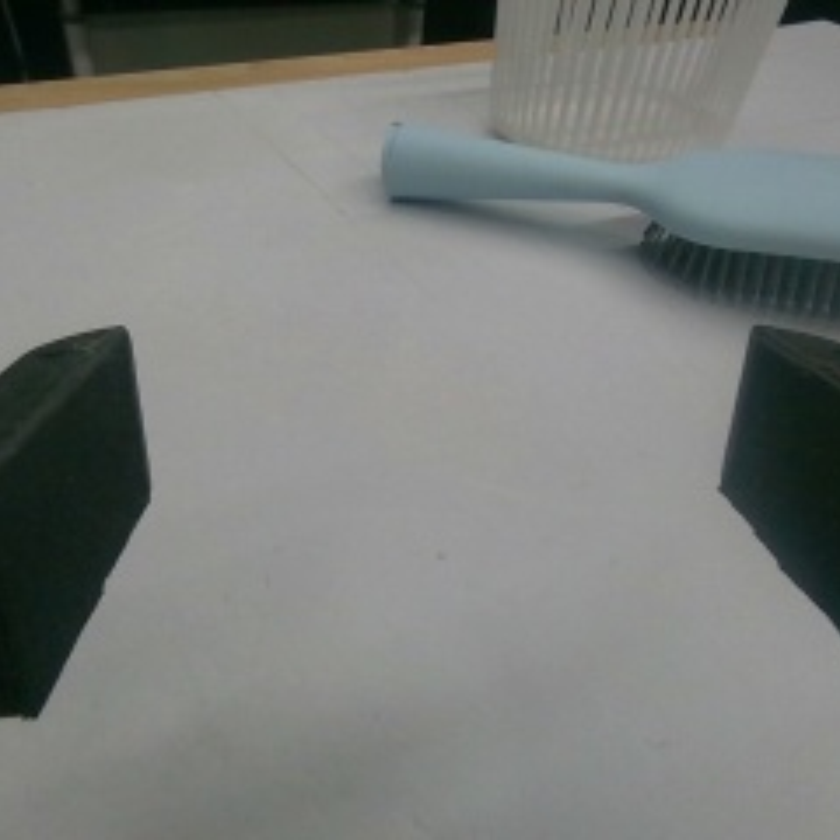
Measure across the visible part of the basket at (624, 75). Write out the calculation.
Actual span ≈ 12.1 cm
Opposite edges: (491, 80), (750, 80)
Span in the image = 750 - 491 = 259 px
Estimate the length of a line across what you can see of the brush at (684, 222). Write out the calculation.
Actual span ≈ 4.8 cm
Opposite edges: (678, 279), (692, 154)
Span in the image = sqrt((692 - 678)^2 + (279 - 154)^2) = 126 px
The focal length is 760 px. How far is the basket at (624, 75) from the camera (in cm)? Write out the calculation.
Depth = focal length * actual span / span in the image = 760 * 12.1 / 259 = 35.5 cm
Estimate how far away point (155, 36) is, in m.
1.560
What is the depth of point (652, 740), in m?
0.156
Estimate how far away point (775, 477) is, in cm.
9.5
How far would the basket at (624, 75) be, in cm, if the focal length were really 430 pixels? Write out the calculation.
Depth = focal length * actual span / span in the image = 430 * 12.1 / 259 = 20.1 cm
